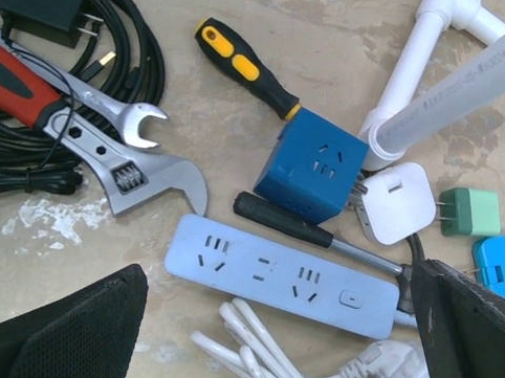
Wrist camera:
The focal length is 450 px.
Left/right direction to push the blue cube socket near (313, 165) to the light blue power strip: left.
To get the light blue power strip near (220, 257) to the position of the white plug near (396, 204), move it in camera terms 132 millimeters to the right, 35 millimeters up and 55 millimeters forward.
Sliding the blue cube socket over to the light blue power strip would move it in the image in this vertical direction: down.
